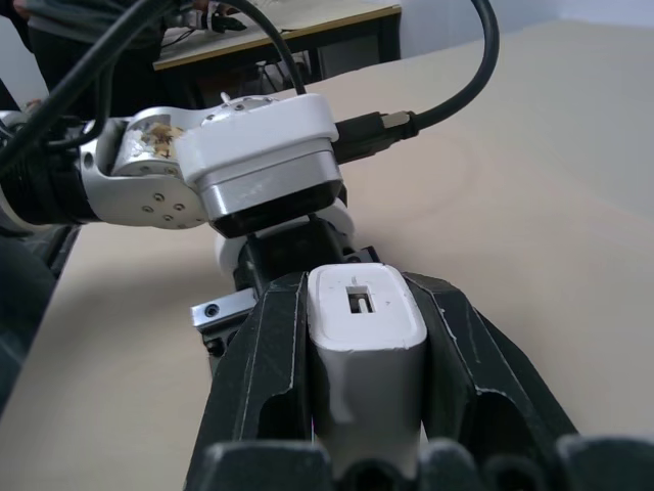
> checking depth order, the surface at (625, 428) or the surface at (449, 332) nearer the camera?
The surface at (449, 332) is nearer.
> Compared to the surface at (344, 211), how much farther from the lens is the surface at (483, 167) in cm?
15 centimetres, approximately.
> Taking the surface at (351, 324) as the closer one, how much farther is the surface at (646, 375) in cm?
About 9 centimetres.
